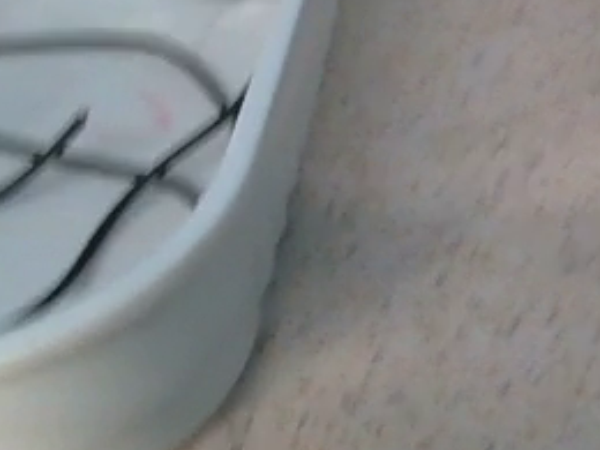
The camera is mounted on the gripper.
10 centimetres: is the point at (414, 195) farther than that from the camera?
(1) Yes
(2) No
1
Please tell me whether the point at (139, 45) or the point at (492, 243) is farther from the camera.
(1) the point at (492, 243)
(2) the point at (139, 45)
2
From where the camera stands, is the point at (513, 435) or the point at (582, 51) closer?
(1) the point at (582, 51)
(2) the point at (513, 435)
2
